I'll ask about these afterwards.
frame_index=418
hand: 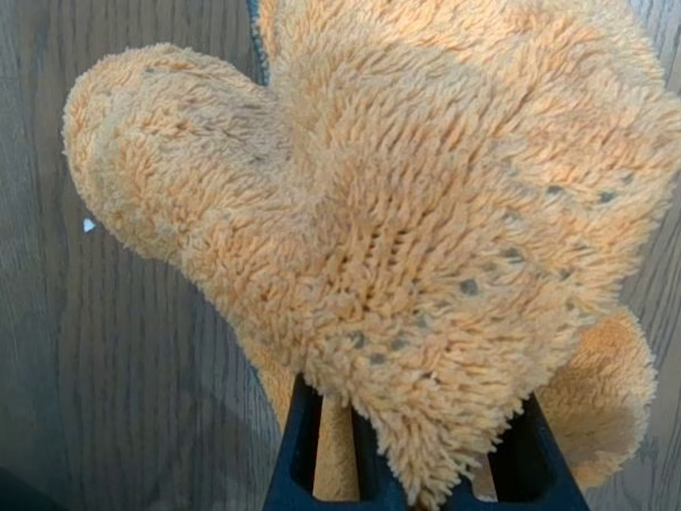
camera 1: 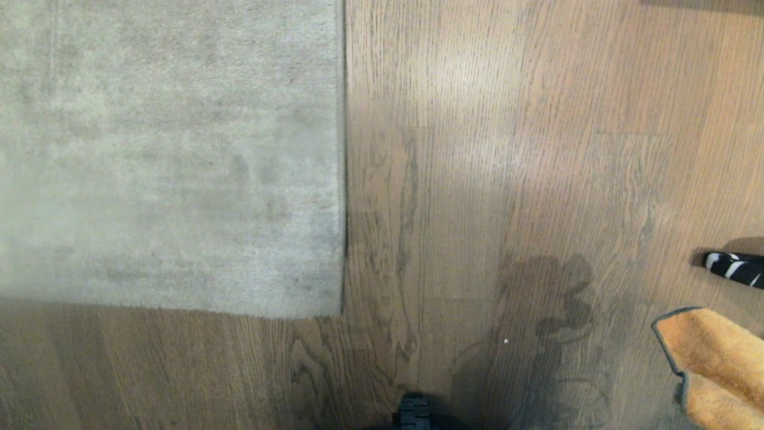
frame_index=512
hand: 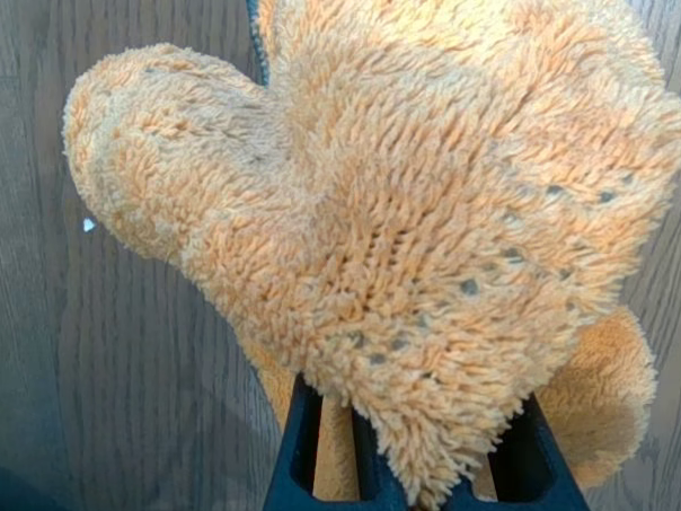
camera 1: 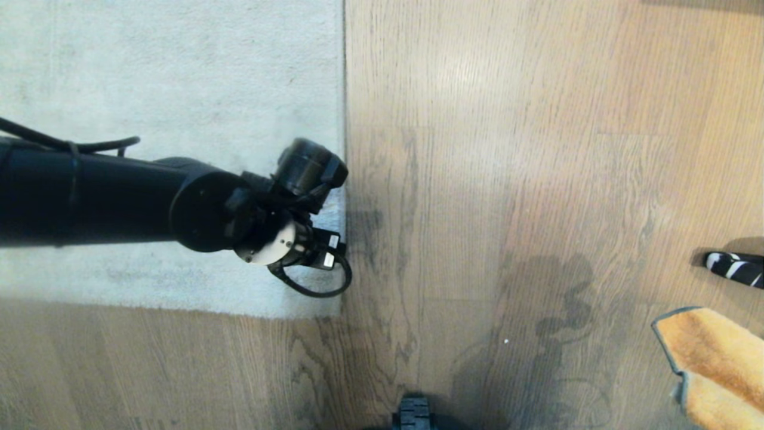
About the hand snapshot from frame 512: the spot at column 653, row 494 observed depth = 0.509 metres
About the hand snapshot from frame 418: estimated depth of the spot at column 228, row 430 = 0.488 metres
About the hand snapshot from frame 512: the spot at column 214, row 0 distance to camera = 0.389 metres
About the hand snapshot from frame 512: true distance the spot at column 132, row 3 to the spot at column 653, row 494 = 0.469 metres
